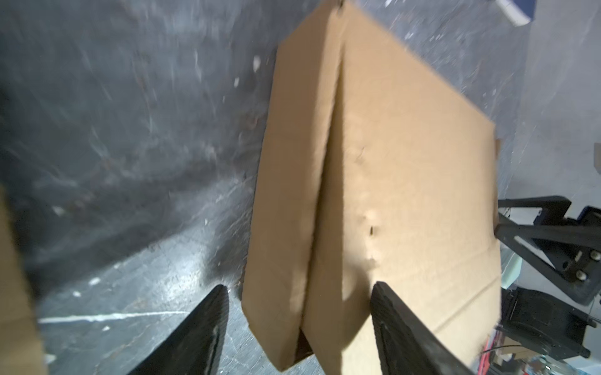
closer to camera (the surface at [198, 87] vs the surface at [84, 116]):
The surface at [84, 116]
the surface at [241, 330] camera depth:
149 mm
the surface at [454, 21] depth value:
246 mm
